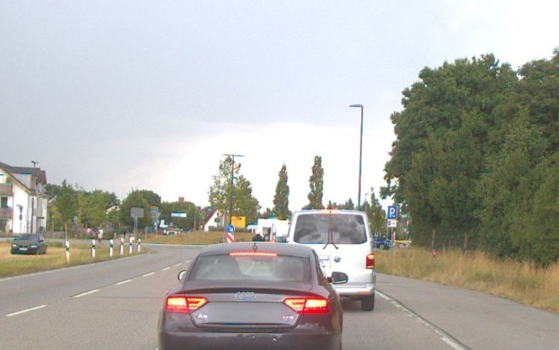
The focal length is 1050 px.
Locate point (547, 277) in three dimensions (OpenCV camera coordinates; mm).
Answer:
(7956, 2896, 30678)

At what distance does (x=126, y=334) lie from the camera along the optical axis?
15932 millimetres

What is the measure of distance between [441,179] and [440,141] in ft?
18.8

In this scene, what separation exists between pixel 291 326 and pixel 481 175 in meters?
46.6

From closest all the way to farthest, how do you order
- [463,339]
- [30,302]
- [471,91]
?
1. [463,339]
2. [30,302]
3. [471,91]

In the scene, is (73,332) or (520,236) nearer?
(73,332)

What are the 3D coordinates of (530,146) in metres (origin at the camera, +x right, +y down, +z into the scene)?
(11.55, -1.23, 47.83)

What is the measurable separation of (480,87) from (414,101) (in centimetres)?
477

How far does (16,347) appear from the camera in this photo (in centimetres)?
1400

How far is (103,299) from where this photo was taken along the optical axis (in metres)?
24.4

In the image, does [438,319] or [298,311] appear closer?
[298,311]

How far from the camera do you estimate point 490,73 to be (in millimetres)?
76107

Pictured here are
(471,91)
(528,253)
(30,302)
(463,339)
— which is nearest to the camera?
(463,339)

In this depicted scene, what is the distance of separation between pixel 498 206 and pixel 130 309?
27580mm

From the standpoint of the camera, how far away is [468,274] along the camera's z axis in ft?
124

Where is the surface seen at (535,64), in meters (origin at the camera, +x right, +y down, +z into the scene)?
(13.87, -5.70, 56.48)

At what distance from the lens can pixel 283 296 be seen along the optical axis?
9.63m

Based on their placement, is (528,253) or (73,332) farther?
(528,253)

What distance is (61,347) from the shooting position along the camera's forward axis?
556 inches

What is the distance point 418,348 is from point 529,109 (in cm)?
4205

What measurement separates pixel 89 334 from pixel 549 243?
24.0 m

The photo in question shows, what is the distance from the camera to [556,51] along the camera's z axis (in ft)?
206

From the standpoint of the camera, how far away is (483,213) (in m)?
48.9
